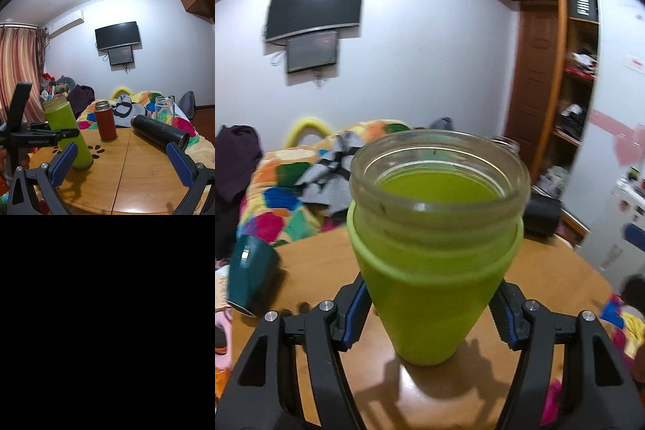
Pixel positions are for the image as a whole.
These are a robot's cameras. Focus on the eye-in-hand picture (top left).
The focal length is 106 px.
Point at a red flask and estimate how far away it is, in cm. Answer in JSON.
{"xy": [105, 121], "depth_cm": 33.6}
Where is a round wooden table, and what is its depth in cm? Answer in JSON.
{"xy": [140, 179], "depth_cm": 18.9}
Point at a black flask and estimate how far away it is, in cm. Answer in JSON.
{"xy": [159, 131], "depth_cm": 26.4}
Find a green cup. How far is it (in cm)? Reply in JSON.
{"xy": [62, 117], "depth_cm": 17.8}
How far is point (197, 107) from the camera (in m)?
1.751
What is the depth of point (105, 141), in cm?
35.7
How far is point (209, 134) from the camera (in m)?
1.077
